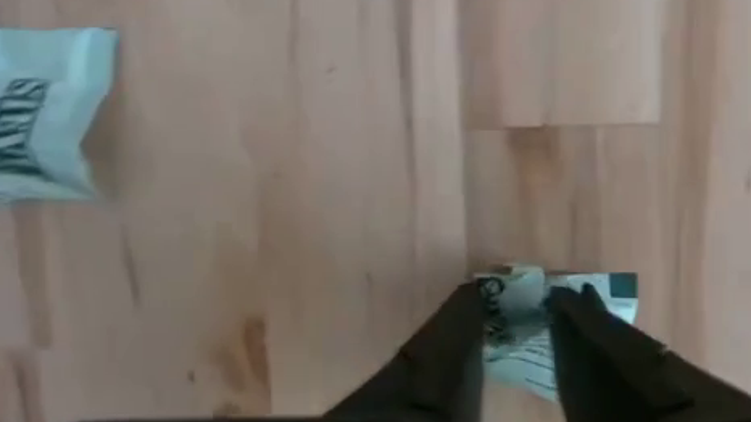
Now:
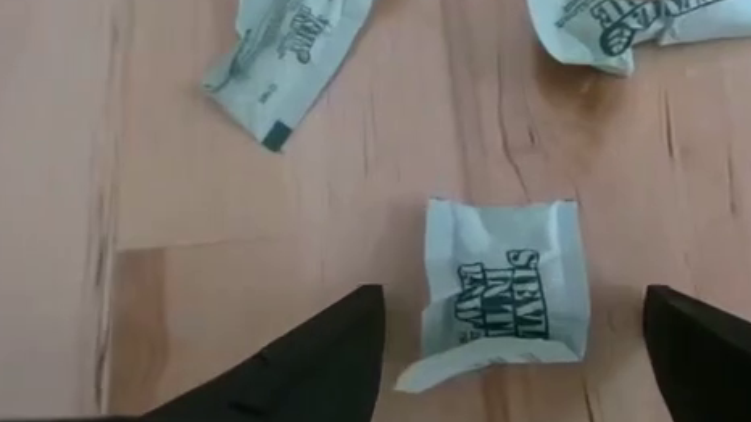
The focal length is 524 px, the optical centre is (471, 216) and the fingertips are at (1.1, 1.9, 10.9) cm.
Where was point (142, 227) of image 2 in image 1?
out of view
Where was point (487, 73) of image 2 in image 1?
out of view
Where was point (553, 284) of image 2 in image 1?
[52, 119]
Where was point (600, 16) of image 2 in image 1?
out of view
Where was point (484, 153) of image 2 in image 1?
out of view
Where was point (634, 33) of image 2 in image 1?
out of view
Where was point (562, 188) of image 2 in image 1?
[102, 11]
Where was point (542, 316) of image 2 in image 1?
[26, 150]
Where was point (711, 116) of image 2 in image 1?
out of view
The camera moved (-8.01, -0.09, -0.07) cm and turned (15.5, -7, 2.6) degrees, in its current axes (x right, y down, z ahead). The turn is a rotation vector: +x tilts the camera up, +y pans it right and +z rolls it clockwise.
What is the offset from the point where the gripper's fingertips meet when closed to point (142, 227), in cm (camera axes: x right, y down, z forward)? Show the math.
Same point in image 1: out of view, so can't triangulate
Depth ≈ 12.3 cm
Right of the camera = (x - centre x) * depth / focal length = (142 - 471) * 12.3 / 524 = -7.7 cm
Down from the camera = (y - centre y) * depth / focal length = (227 - 216) * 12.3 / 524 = 0.3 cm
From the fingertips = (right, down, depth) - fingertips = (-7.7, 0.3, 12.3) - (1.1, 1.9, 10.9) = (-8.8, -1.6, 1.4) cm
Would closing now pinch that exact spot? no
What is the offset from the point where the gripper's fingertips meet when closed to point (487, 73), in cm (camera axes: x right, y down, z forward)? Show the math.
Same point in image 1: out of view, so can't triangulate
Depth ≈ 12.4 cm
Right of the camera = (x - centre x) * depth / focal length = (487 - 471) * 12.4 / 524 = 0.4 cm
Down from the camera = (y - centre y) * depth / focal length = (73 - 216) * 12.4 / 524 = -3.4 cm
From the fingertips = (right, down, depth) - fingertips = (0.4, -3.4, 12.4) - (1.1, 1.9, 10.9) = (-0.7, -5.3, 1.5) cm
Would closing now pinch that exact spot? no
